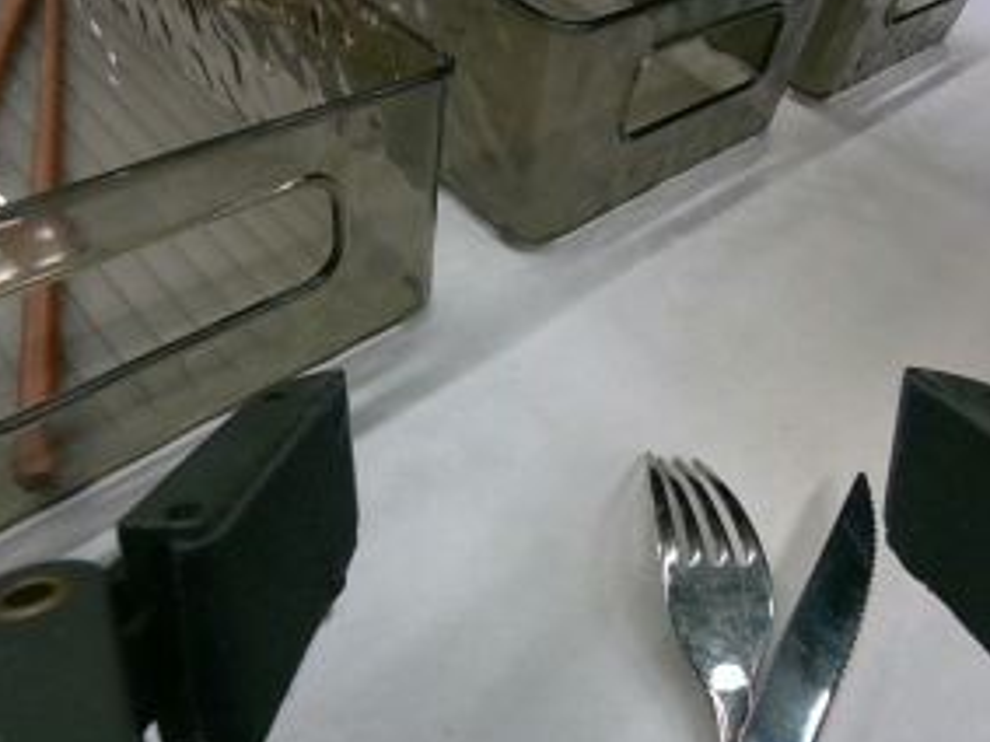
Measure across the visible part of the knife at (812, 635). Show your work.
True span ≈ 1.5 cm
Edges: (787, 625), (852, 651)
Span in pixels = √((852 - 787)² + (651 - 625)²) = 70 px
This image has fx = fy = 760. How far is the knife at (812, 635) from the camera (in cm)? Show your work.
Distance = focal length × true span / span in pixels = 760 × 1.5 / 70 = 16.3 cm
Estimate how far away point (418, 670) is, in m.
0.16
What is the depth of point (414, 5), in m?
0.22
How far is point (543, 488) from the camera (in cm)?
19.1
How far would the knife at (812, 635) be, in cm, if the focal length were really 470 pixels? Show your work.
Distance = focal length × true span / span in pixels = 470 × 1.5 / 70 = 10.1 cm
